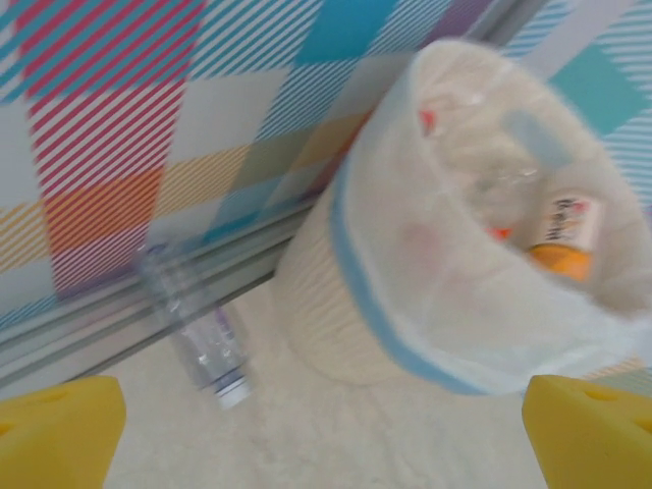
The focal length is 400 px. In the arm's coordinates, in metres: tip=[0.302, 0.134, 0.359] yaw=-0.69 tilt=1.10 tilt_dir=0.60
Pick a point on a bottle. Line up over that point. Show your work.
Bottle: pixel (209, 351)
Going straight down, the gripper lands at: (133, 473)
Error right in the picture ~ 0.044 m
Error up in the picture ~ 0.106 m
Picture right, in the arm's axes = (cos(yaw), sin(yaw)) = (cos(-0.69), sin(-0.69)) = (0.771, -0.637)
Picture up, in the arm's axes = (-sin(yaw), cos(yaw)) = (0.637, 0.771)
Move = error right * picture right + error up * picture up = 0.044 * (0.771, -0.637) + 0.106 * (0.637, 0.771) = (0.101, 0.054) m
New position = tip + move = (0.302, 0.134) + (0.101, 0.054) = (0.403, 0.188) m
Length of the move = sqrt(0.101**2 + 0.054**2) = 0.115 m
Lined up before the move (within 0.02 m)? 0.115 >= 0.02, so no
